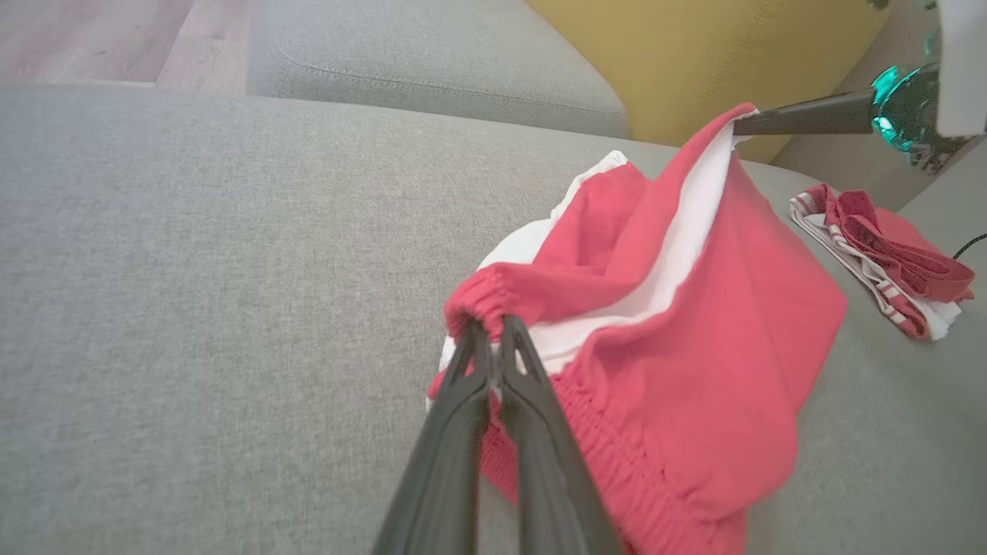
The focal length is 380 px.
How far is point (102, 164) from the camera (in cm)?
19.6
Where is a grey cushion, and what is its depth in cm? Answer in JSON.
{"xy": [467, 58], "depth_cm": 50.0}
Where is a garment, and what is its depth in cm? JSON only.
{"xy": [663, 257], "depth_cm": 17.9}
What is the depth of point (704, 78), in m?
0.566
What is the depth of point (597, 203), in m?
0.247
